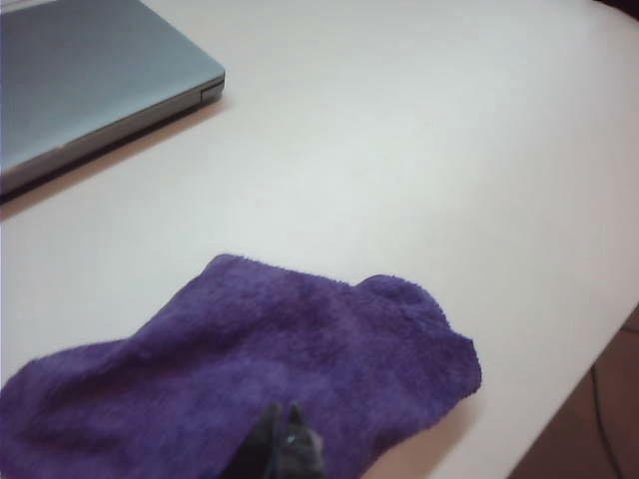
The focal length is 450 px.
[INFO] foreground pick, point column 577, row 180 vs point column 176, row 408: Point column 176, row 408.
[INFO] point column 302, row 337 depth estimate: 21 centimeters.
[INFO] range to point column 107, row 269: 25 centimeters.
[INFO] range to point column 183, row 189: 29 centimeters.
[INFO] point column 49, row 179 depth from viewpoint: 27 centimeters.
[INFO] sensor-to-point column 339, row 242 distance: 29 centimeters.
[INFO] line length point column 302, row 337 to point column 176, row 408: 6 centimeters.
